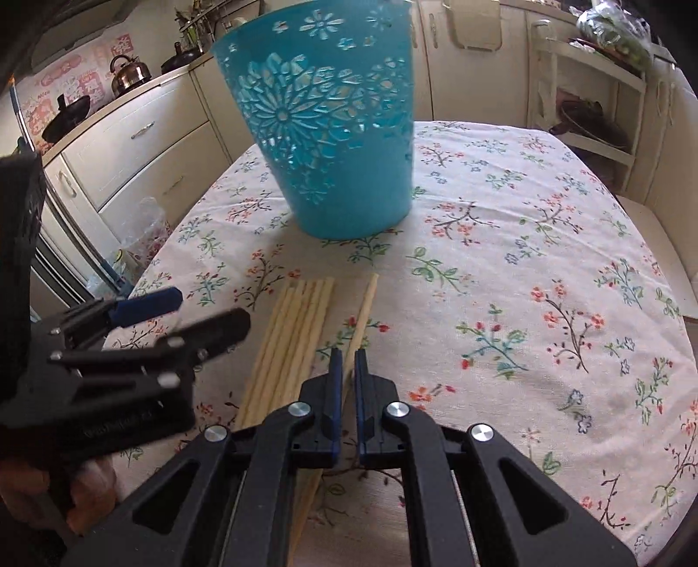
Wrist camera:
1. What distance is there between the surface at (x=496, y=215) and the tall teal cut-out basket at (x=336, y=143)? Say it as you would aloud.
One hundred thirty-three millimetres.
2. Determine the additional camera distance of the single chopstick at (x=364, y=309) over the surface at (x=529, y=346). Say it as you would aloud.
Thirty-seven millimetres.
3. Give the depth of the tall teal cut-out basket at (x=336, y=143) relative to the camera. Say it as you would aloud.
One hundred thirty-one millimetres.
